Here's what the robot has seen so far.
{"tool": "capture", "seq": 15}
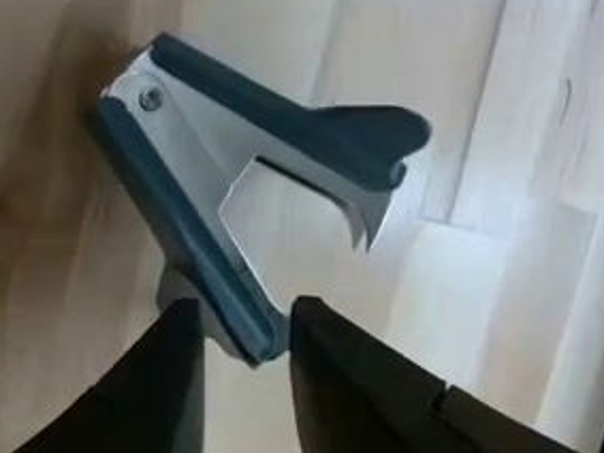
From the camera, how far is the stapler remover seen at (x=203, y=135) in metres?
0.115 metres
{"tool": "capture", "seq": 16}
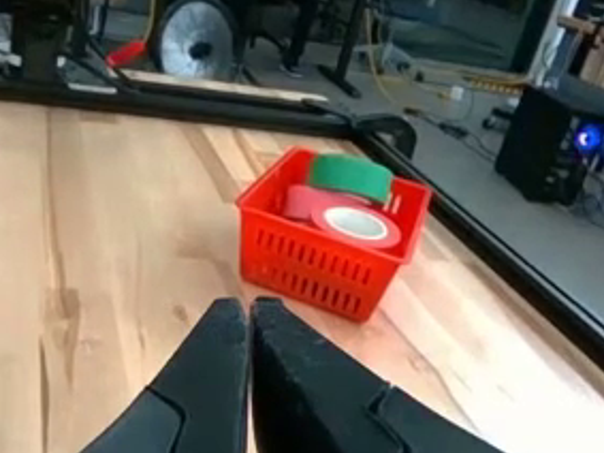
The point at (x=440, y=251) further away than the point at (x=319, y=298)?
Yes
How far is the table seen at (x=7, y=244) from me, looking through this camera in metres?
0.441 metres
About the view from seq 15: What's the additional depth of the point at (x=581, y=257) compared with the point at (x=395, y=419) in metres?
0.180 metres
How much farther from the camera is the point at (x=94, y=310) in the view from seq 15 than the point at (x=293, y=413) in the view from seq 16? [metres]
0.047 metres
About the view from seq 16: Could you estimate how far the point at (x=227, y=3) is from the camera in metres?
3.345 metres
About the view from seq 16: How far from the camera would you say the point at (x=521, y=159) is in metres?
3.520 metres
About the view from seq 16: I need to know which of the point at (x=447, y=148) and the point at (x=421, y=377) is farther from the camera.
The point at (x=447, y=148)
